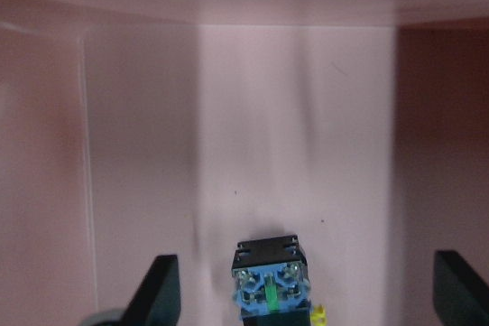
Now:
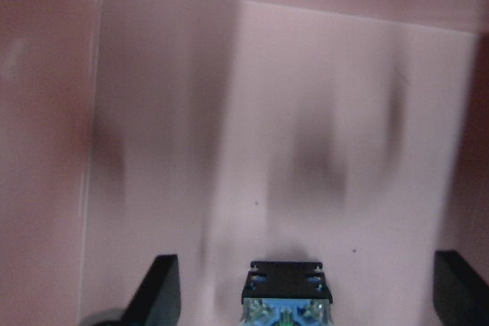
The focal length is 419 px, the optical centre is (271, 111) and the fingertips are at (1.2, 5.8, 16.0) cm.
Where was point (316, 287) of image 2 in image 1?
[291, 253]
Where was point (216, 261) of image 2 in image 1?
[208, 247]
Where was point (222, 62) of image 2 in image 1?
[191, 77]
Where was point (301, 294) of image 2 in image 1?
[278, 259]
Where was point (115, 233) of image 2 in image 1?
[120, 231]
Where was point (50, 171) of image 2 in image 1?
[53, 185]
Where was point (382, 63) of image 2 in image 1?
[321, 61]
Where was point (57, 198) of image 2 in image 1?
[66, 206]
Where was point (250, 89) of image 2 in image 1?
[218, 97]
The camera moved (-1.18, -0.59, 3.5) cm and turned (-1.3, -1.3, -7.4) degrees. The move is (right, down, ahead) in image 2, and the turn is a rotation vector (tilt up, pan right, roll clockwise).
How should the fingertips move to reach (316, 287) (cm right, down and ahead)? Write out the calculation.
In image 1: (291, 253)
Lens distortion: small
With the camera's turn undone = (291, 253) rotated by (1.3, 1.3, 7.4) degrees = (283, 245)
Disparity in y = 245 − 287 = -42 px
Pixels from centre = 245 − 111 = 134 px
Depth = (focal length × move down − pixels from centre × move ahead) / disparity = (419 × (-0.59) − 134 × 3.5) / (-42) = (-247.21 − 469) / (-42) = -716.21 / (-42) = 17.1 cm
Right of the camera = (x − centre x) × depth / focal length = (316 − 271) × 17.1 / 419 = 1.8 cm
Down from the camera = (y − centre y) × depth / focal length = (287 − 111) × 17.1 / 419 = 7.2 cm
From the fingertips = (right, down, depth) − fingertips = (1.8, 7.2, 17.1) − (1.2, 5.8, 16.0) = (0.6, 1.4, 1.1) cm
Between the fingers? maybe
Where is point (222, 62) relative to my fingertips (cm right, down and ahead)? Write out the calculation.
In image 1: (191, 77)
Lens distortion: small
With the camera's turn undone = (191, 77) rotated by (1.3, 1.3, 7.4) degrees = (206, 58)
Disparity in x = 206 − 222 = -16 px
Pixels from centre = 206 − 271 = -65 px
Depth = (focal length × move right − pixels from centre × move ahead) / disparity = (419 × (-1.18) − (-65) × 3.5) / (-16) = (-494.42 − (-227.5)) / (-16) = -266.92 / (-16) = 16.7 cm
Right of the camera = (x − centre x) × depth / focal length = (222 − 271) × 16.7 / 419 = -2.0 cm
Down from the camera = (y − centre y) × depth / focal length = (62 − 111) × 16.7 / 419 = -2.0 cm
From the fingertips = (right, down, depth) − fingertips = (-2.0, -2.0, 16.7) − (1.2, 5.8, 16.0) = (-3.2, -7.8, 0.7) cm
Between the fingers? no
